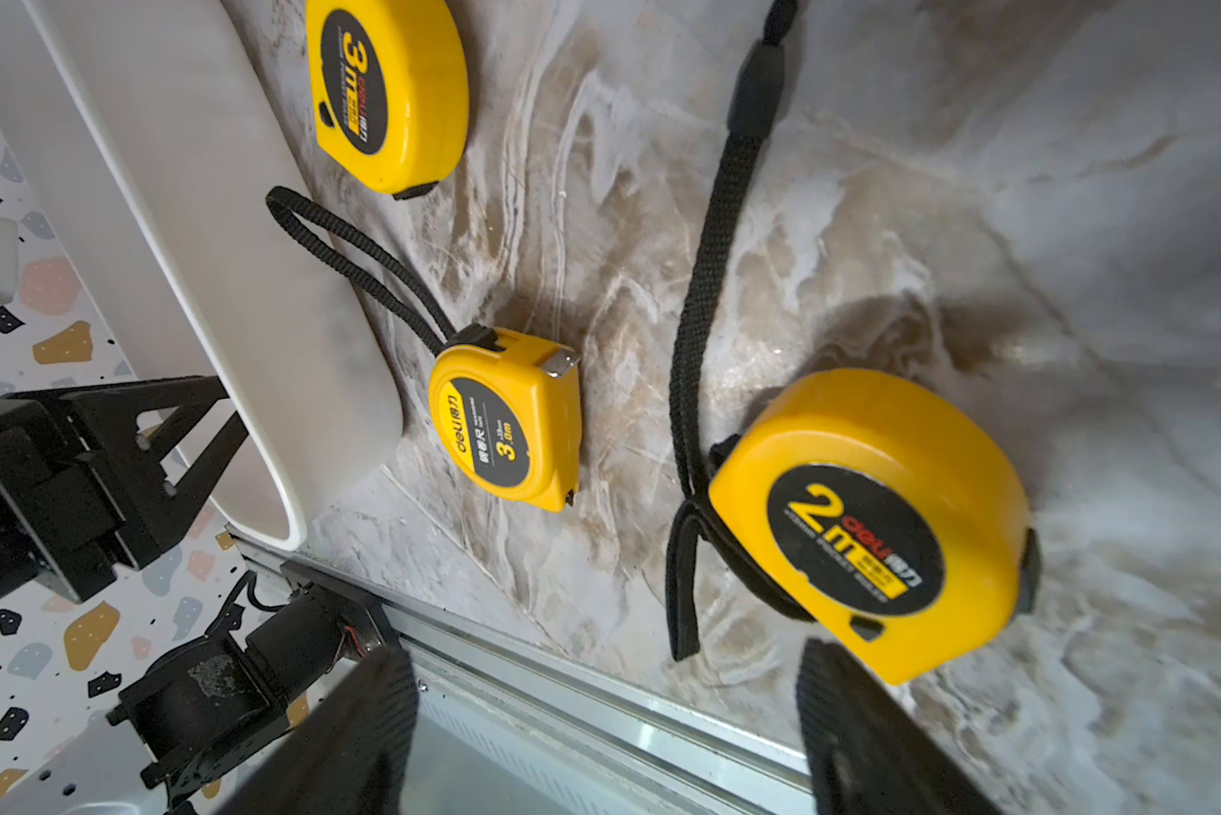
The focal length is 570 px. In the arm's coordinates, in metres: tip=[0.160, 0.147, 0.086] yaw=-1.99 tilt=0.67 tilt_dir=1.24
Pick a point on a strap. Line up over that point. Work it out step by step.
Strap: at (758, 92)
Spot straight below the gripper: (751, 494)
Error right in the image ≈ -0.019 m
Error up in the image ≈ 0.076 m
Image right, in the arm's axes = (cos(yaw), sin(yaw)) = (cos(-1.99), sin(-1.99)) = (-0.407, -0.913)
Image up, in the arm's axes = (-sin(yaw), cos(yaw)) = (0.913, -0.407)
Move = error right × image right + error up × image up = -0.019 × (-0.407, -0.913) + 0.076 × (0.913, -0.407) = (0.077, -0.014) m
Goal = tip + move = (0.160, 0.147) + (0.077, -0.014) = (0.237, 0.133) m
Distance to move = √(0.077² + (-0.014)²) = 0.078 m
Lined up before moving (within 0.02 m)? 0.078 ≥ 0.02, so no
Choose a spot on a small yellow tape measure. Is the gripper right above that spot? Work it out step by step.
Small yellow tape measure: at (504, 382)
Spot straight below the gripper: (751, 494)
Error right in the image ≈ -0.080 m
Error up in the image ≈ -0.003 m
Image right, in the arm's axes = (cos(yaw), sin(yaw)) = (cos(-1.99), sin(-1.99)) = (-0.407, -0.913)
Image up, in the arm's axes = (-sin(yaw), cos(yaw)) = (0.913, -0.407)
Move = error right × image right + error up × image up = -0.080 × (-0.407, -0.913) + (-0.003) × (0.913, -0.407) = (0.030, 0.074) m
Goal = tip + move = (0.160, 0.147) + (0.030, 0.074) = (0.190, 0.221) m
Distance to move = √(0.030² + 0.074²) = 0.080 m
Lined up (within 0.02 m)? 0.080 ≥ 0.02, so no
